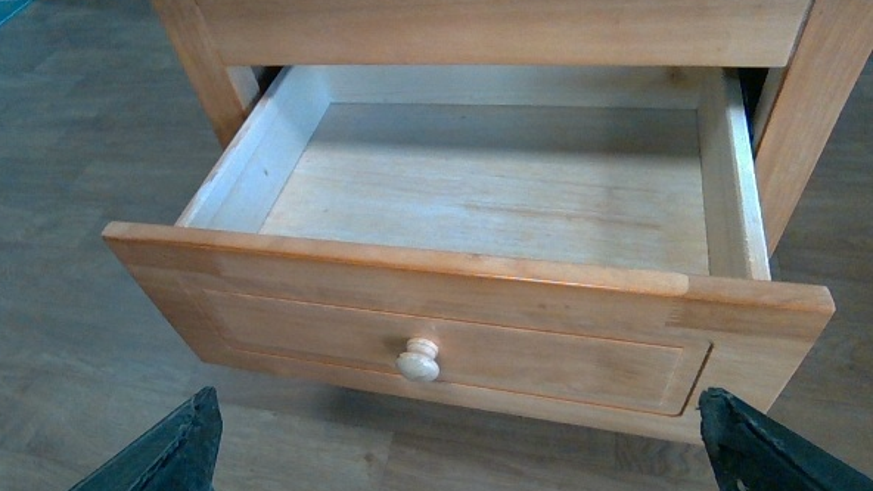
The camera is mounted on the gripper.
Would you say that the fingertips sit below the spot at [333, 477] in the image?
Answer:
No.
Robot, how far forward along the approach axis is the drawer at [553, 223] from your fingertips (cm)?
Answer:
Roughly 31.6 centimeters.
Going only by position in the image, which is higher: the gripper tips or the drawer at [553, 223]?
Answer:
The drawer at [553, 223].
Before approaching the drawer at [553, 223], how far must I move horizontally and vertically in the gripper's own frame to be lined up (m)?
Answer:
Right by 0.102 meters; down by 0.115 meters.
